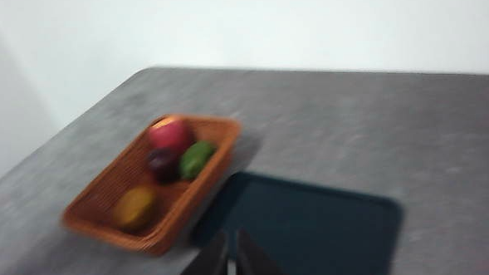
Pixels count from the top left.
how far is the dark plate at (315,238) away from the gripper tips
Approx. 39.9 cm.
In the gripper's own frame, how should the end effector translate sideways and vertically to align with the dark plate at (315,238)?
11.3 cm right, 21.4 cm down.
